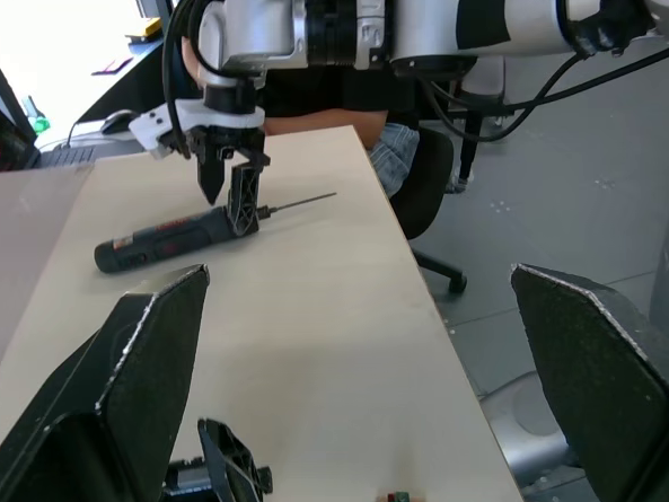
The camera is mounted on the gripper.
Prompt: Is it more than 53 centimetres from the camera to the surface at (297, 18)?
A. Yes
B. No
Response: B.

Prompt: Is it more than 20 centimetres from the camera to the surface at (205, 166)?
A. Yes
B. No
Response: A.

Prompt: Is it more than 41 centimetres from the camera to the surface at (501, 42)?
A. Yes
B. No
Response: B.

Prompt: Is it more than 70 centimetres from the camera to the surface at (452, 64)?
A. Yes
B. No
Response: B.

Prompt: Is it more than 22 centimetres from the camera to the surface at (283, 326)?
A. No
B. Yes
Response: B.

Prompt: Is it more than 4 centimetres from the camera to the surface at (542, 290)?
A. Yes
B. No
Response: A.

